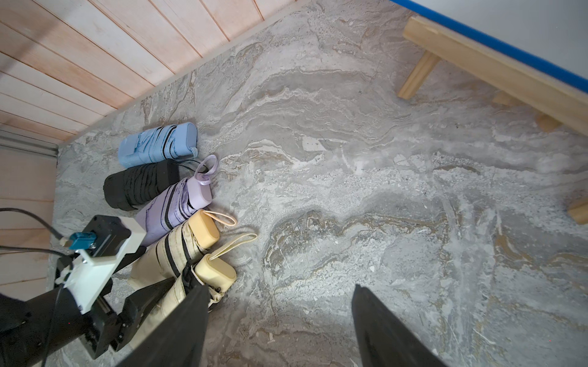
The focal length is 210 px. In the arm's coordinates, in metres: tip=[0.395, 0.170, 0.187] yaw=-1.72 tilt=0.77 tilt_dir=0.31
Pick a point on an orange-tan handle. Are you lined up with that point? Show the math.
Orange-tan handle: at (205, 229)
Spot straight below the gripper: (340, 255)
Gap right in the image ≈ -0.188 m
Gap up in the image ≈ 0.028 m
Image right, in the arm's axes = (cos(yaw), sin(yaw)) = (cos(-1.72), sin(-1.72)) = (-0.149, -0.989)
Image up, in the arm's axes = (-sin(yaw), cos(yaw)) = (0.989, -0.149)
Move = gap right × image right + gap up × image up = -0.188 × (-0.149, -0.989) + 0.028 × (0.989, -0.149) = (0.056, 0.182) m
Goal = tip + move = (0.395, 0.170) + (0.056, 0.182) = (0.451, 0.352) m
Distance to move = √(0.056² + 0.182²) = 0.190 m
Lined up (within 0.02 m)? 0.190 ≥ 0.02, so no
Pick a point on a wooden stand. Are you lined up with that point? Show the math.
Wooden stand: at (477, 63)
Spot straight below the gripper: (340, 255)
Gap right in the image ≈ 0.124 m
Gap up in the image ≈ 0.147 m
Image right, in the arm's axes = (cos(yaw), sin(yaw)) = (cos(-1.72), sin(-1.72)) = (-0.149, -0.989)
Image up, in the arm's axes = (-sin(yaw), cos(yaw)) = (0.989, -0.149)
Move = gap right × image right + gap up × image up = 0.124 × (-0.149, -0.989) + 0.147 × (0.989, -0.149) = (0.127, -0.145) m
Goal = tip + move = (0.395, 0.170) + (0.127, -0.145) = (0.522, 0.025) m
Distance to move = √(0.127² + (-0.145)²) = 0.193 m
Lined up (within 0.02 m)? 0.193 ≥ 0.02, so no
